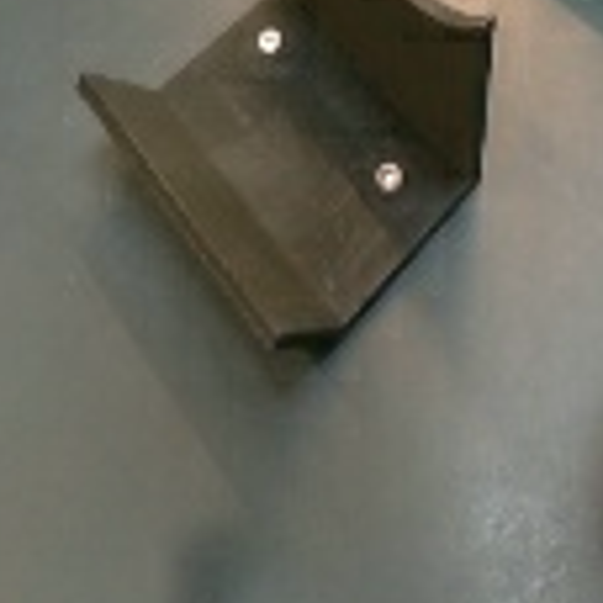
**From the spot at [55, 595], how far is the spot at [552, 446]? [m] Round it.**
around 0.17 m

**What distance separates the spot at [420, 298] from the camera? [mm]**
around 318 mm

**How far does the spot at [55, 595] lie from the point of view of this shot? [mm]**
around 295 mm

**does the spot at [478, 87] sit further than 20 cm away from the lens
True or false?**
true

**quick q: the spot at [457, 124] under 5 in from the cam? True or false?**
false

